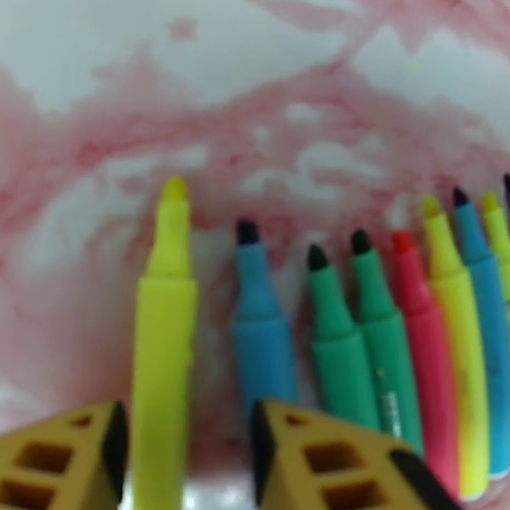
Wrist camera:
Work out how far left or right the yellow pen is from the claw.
I'd say 0.010m left.

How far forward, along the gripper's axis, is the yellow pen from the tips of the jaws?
Estimated 0.015m.

